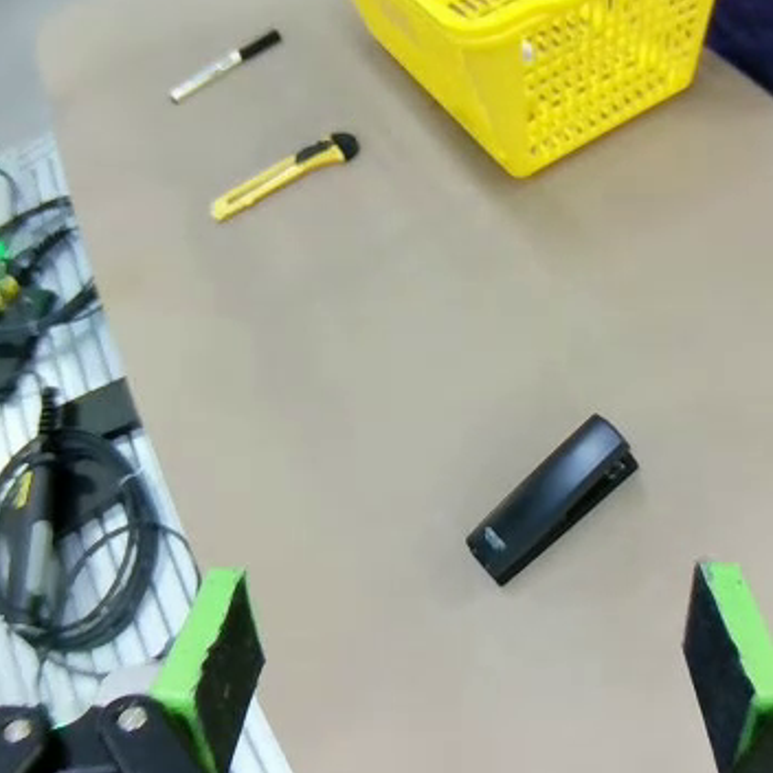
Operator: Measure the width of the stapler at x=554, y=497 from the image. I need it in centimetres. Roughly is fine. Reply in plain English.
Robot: For the stapler at x=554, y=497, the width is 4 centimetres.
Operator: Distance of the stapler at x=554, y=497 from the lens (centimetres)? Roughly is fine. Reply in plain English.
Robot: Seen from the camera, the stapler at x=554, y=497 lies at a depth of 46 centimetres.
